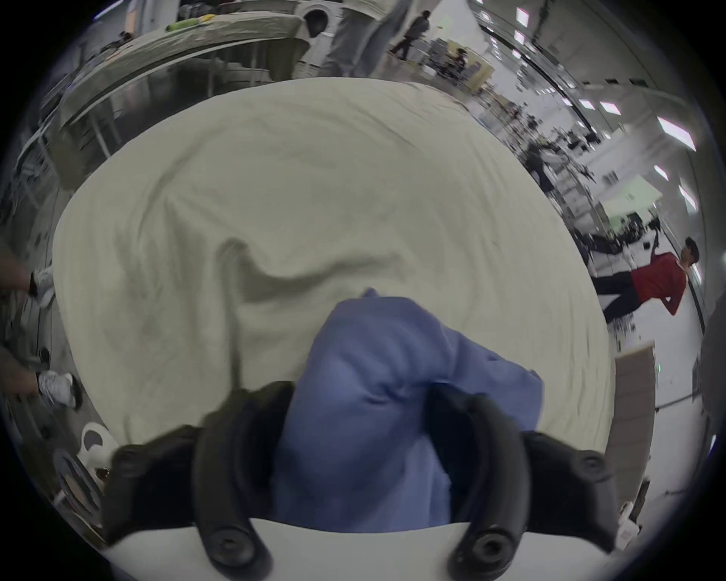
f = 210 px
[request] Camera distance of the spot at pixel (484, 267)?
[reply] The depth is 215 mm.
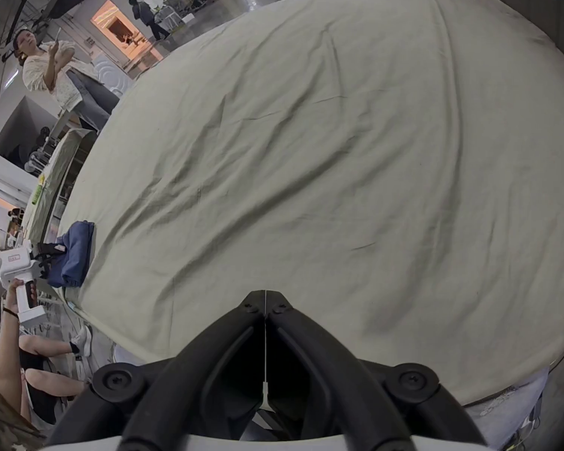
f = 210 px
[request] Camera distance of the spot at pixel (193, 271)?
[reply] The depth is 251 mm.
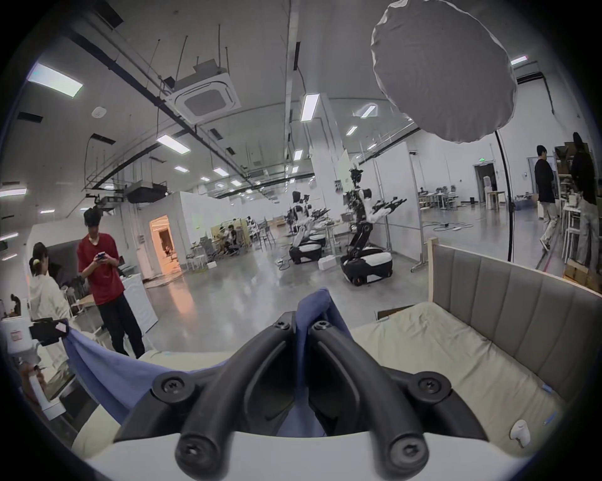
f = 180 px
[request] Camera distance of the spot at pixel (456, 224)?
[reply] The depth is 3920 mm.
